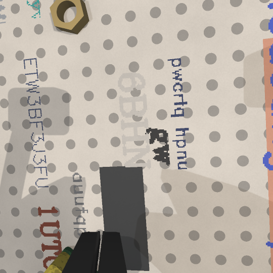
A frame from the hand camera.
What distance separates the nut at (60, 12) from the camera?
around 0.173 m
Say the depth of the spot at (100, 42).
around 0.176 m
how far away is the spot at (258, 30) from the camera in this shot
around 0.161 m
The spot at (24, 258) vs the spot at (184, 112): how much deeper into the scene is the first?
around 0.027 m
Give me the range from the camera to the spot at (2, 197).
around 0.197 m
